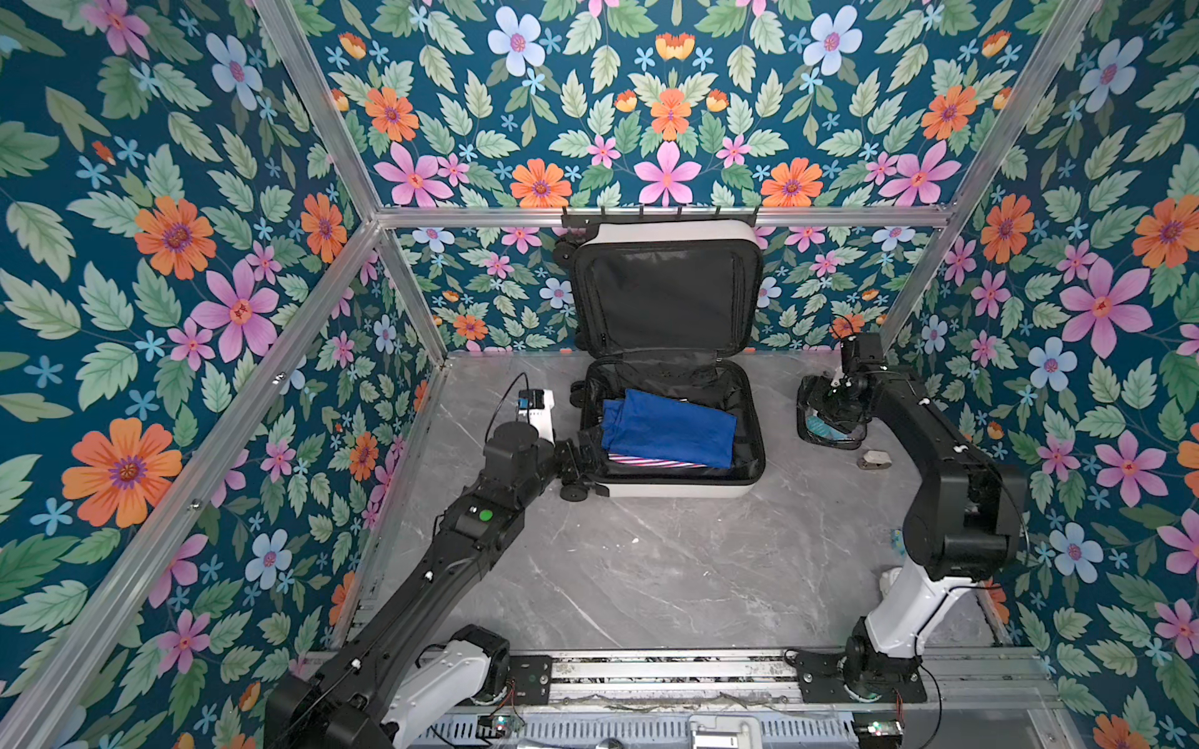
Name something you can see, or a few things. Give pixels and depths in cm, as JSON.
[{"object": "small grey white box", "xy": [871, 460], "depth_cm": 98.3}]
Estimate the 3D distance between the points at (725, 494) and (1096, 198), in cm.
74.8
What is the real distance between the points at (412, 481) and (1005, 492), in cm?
101.9
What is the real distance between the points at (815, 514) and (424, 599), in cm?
75.1
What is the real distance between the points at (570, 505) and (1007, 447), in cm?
84.1
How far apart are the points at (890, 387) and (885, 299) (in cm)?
59.8
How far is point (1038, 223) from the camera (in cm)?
77.1
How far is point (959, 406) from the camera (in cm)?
95.8
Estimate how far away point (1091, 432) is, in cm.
69.1
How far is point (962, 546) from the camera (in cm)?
50.1
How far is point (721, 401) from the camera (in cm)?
106.7
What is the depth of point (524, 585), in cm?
85.1
